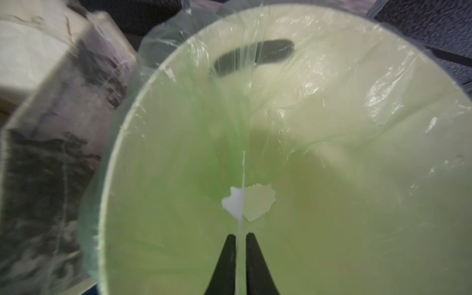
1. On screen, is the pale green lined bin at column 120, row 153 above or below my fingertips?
In the picture, the pale green lined bin at column 120, row 153 is above the fingertips.
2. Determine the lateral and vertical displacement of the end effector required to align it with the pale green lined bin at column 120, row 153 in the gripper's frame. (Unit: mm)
The offset is 61 mm to the left and 49 mm up.
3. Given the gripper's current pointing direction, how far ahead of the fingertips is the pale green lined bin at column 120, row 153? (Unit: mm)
Roughly 11 mm ahead of the tips.
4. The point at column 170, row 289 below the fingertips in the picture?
Yes.
